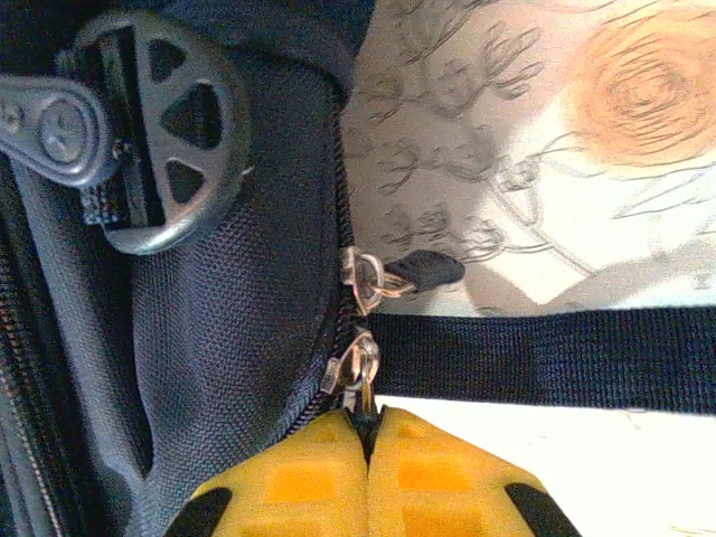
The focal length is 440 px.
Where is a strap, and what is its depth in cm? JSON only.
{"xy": [632, 358], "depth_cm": 10.4}
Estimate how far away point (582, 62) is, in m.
0.110
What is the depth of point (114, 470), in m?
0.099
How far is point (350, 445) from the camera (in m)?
0.074
